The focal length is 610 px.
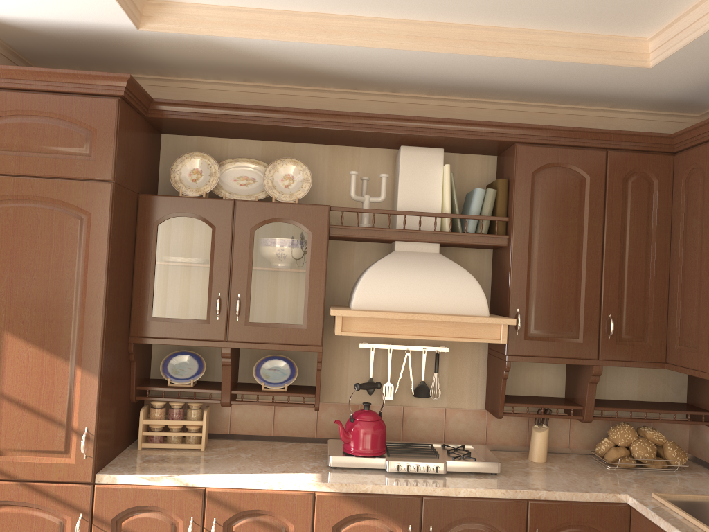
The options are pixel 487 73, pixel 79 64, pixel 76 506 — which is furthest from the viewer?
pixel 79 64

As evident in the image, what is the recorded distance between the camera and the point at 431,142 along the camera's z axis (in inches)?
109

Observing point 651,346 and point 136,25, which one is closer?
point 136,25

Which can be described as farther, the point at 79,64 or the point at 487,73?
the point at 79,64

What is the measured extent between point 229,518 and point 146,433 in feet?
1.93

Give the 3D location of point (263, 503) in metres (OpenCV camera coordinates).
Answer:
(-0.34, 0.88, 2.28)

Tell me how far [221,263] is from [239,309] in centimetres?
21

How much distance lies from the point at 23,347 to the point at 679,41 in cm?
263

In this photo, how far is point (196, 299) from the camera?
8.49 feet

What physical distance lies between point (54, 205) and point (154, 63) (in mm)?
811

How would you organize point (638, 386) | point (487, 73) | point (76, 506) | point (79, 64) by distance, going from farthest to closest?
1. point (638, 386)
2. point (79, 64)
3. point (487, 73)
4. point (76, 506)

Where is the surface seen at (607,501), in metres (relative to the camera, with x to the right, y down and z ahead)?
(0.97, 0.91, 2.36)

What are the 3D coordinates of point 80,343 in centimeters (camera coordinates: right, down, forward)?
(-101, 28, 226)

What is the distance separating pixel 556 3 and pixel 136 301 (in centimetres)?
198

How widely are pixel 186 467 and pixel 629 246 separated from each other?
2.07 metres

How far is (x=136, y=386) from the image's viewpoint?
8.66 feet

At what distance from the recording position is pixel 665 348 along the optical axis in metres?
2.68

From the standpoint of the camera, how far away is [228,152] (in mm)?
2903

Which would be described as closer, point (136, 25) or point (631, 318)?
point (136, 25)

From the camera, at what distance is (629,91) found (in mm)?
2705

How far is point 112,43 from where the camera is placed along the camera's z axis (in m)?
2.48

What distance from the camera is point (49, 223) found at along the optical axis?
2268 millimetres

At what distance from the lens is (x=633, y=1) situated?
82.7 inches
